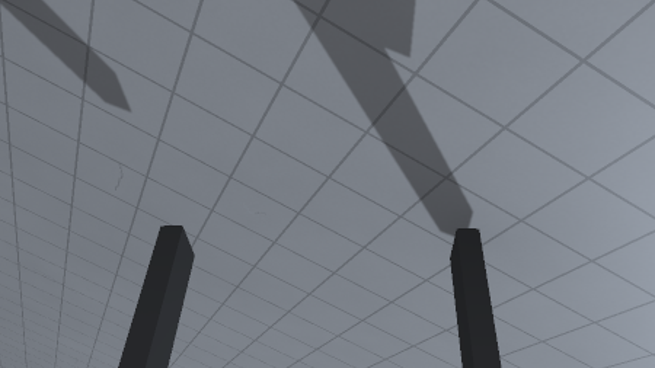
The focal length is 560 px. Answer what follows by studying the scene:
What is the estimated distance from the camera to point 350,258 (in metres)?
0.161

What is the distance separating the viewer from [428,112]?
10.9 centimetres

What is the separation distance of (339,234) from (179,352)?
16.3 cm

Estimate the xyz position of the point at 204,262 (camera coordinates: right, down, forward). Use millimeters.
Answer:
(-42, 27, 193)

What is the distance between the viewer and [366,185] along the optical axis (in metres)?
0.133

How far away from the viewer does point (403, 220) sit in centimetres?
13.9

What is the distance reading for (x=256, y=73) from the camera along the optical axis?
0.379ft

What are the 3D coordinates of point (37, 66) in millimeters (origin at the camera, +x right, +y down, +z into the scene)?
(-70, -28, 137)

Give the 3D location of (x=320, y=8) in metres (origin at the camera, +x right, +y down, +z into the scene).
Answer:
(-0.001, -0.031, 0.098)

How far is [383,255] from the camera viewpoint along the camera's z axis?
0.506ft

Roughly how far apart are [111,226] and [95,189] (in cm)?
2.1

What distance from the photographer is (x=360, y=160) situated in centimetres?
12.6

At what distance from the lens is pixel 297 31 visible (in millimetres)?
103

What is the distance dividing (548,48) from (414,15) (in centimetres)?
2.3

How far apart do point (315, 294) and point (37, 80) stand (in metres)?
0.102

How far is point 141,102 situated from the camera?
0.444 ft
